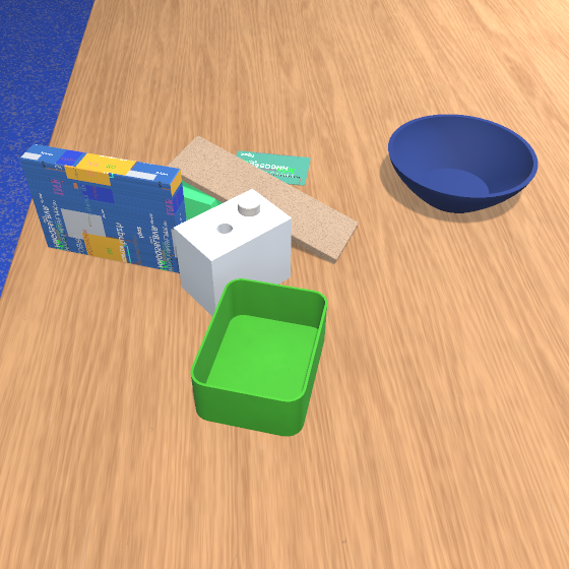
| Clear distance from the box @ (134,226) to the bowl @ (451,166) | 21.8 cm |
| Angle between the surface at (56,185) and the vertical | 0° |
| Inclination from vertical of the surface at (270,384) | 90° |
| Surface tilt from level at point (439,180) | 0° |
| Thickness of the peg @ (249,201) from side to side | 2.0 cm |
